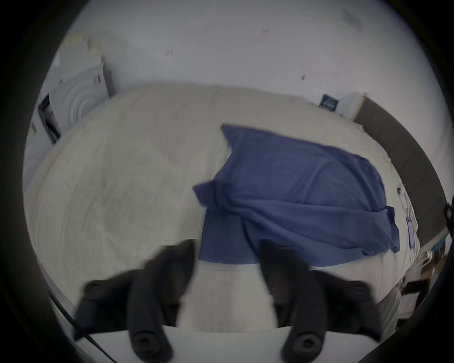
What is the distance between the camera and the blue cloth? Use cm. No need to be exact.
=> 24 cm
